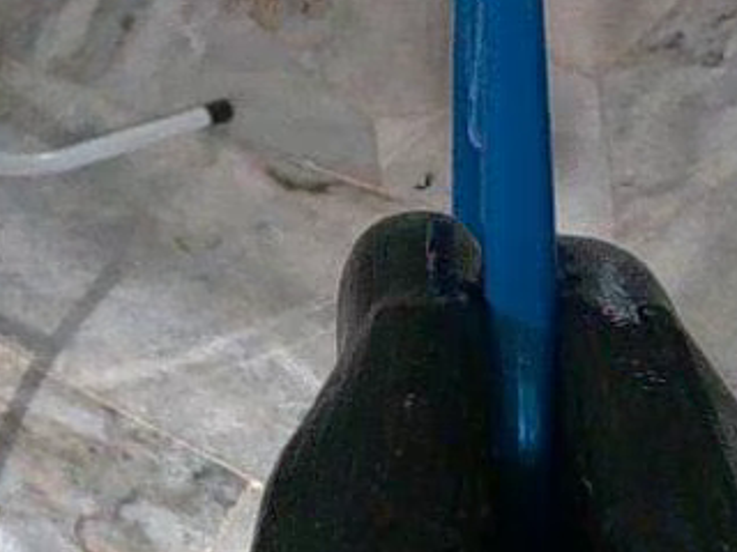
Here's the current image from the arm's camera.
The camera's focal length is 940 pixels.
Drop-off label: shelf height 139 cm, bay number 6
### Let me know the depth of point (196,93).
106.6 cm

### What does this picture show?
It shows a close view of a gripper's dark fingers on either side of a blue bar, above a patterned floor.

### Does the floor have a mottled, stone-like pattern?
Yes, the floor has a mottled, stone-like pattern.

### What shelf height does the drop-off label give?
139 cm

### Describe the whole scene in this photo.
Two dark, rounded gripper fingers come up from the bottom of the view, with a long blue bar between them. Below is a stone-like floor in mottled grey and beige, with a shadow on the left. A white rod with a black tip reaches in from the left edge.

